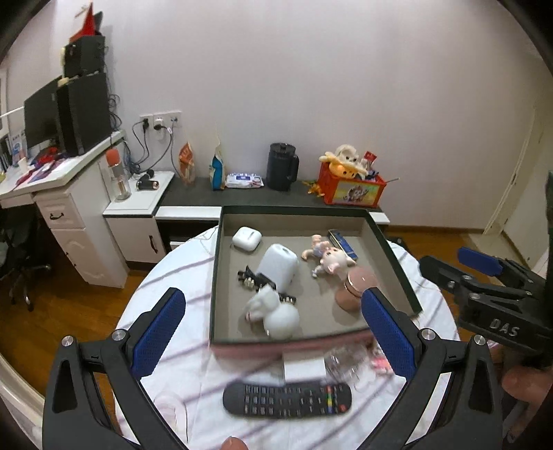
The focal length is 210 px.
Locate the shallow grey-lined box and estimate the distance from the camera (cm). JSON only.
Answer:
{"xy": [387, 252], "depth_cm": 31.9}

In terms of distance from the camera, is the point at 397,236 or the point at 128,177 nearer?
the point at 128,177

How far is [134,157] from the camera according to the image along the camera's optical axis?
99.5 cm

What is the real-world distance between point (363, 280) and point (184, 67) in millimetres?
1107

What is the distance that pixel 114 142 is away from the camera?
0.822 m

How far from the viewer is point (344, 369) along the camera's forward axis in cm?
21.3

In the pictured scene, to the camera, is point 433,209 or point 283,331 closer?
point 283,331

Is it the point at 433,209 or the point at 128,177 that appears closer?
the point at 128,177

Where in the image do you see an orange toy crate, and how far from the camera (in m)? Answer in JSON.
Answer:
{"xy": [353, 186], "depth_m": 0.998}

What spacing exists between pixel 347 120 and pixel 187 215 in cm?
94.7

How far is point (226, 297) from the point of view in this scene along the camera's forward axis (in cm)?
28.4

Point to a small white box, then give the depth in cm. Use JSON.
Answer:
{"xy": [304, 368], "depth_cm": 20.5}

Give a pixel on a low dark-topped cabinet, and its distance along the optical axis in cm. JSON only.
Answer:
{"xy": [242, 197], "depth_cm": 102.0}

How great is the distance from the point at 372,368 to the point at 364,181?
933 mm

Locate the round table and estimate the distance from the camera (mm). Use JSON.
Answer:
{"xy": [179, 350], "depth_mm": 216}

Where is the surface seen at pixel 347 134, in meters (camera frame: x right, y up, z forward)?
(0.427, 0.518, 1.052)

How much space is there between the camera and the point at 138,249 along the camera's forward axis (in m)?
0.972

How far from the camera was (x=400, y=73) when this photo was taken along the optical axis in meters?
0.792

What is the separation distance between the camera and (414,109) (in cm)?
93.3

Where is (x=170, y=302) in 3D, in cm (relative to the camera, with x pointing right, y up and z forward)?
(-5.0, -3.7, 9.2)

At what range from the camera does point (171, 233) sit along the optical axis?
944mm

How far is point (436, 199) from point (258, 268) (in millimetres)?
1822

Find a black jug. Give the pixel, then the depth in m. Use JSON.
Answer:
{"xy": [281, 166], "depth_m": 1.002}
